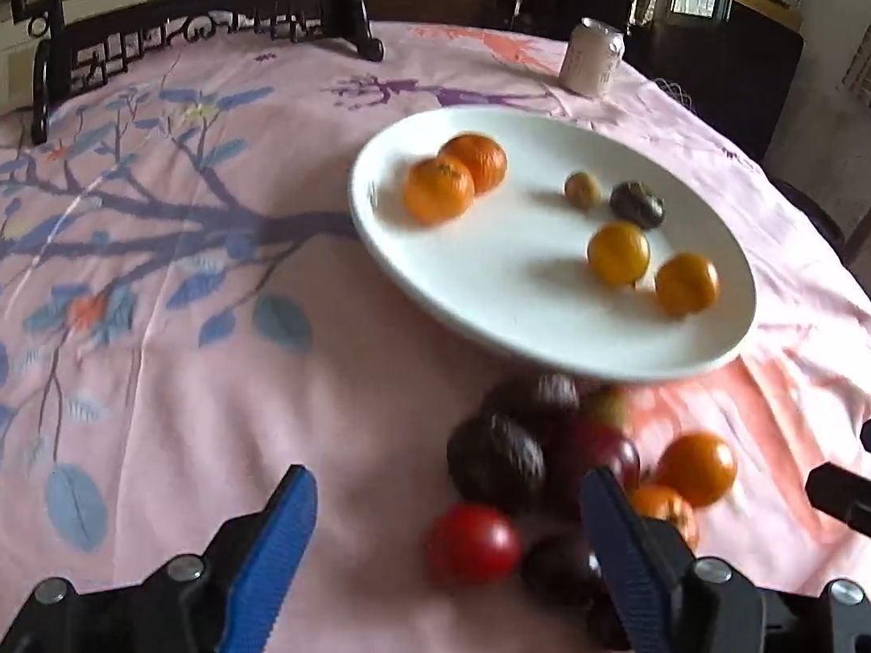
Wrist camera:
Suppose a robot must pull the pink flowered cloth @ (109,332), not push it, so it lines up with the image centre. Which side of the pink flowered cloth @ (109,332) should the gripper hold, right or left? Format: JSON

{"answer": "right"}

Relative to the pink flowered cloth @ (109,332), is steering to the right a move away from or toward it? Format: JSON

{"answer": "away from"}

